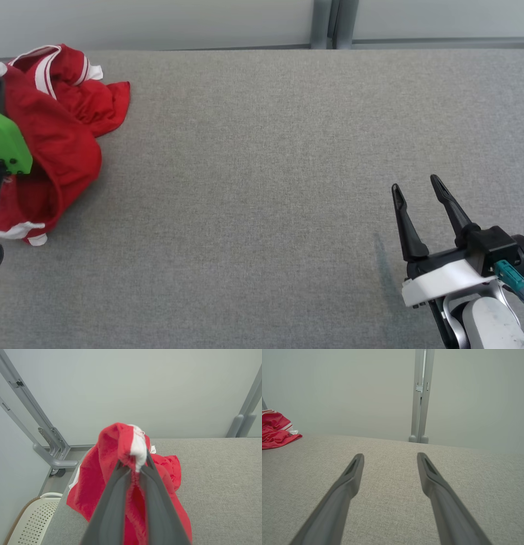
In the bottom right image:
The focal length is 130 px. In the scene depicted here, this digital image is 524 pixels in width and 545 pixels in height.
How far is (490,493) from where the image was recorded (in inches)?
8.95

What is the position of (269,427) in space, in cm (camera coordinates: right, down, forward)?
(-39.3, -6.2, 39.8)

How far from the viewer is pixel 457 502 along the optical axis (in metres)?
0.069

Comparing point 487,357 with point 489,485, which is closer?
point 489,485

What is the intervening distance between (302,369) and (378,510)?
791mm

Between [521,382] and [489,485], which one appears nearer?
[489,485]

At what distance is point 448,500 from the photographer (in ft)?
0.229

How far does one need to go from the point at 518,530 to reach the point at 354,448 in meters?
0.334

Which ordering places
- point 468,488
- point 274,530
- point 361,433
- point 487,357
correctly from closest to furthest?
point 274,530
point 468,488
point 487,357
point 361,433

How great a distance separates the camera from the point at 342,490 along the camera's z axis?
0.074 m

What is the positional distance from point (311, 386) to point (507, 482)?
0.861 meters

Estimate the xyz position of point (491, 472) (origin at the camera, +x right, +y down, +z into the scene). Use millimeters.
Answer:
(195, 52, 273)

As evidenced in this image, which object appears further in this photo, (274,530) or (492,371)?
(492,371)

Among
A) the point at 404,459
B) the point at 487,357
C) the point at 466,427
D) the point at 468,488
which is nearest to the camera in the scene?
the point at 468,488

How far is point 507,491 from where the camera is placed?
0.759ft

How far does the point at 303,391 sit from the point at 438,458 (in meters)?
0.782

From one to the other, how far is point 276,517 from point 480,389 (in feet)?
2.394

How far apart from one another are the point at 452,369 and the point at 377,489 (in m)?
0.561

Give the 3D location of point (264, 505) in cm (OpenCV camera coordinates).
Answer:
(-20.6, 9.5, 19.9)

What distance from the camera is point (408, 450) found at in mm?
346

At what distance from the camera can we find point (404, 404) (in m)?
0.638

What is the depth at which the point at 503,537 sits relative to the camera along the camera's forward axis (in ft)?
0.555

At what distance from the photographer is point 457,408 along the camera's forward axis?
60.7 cm
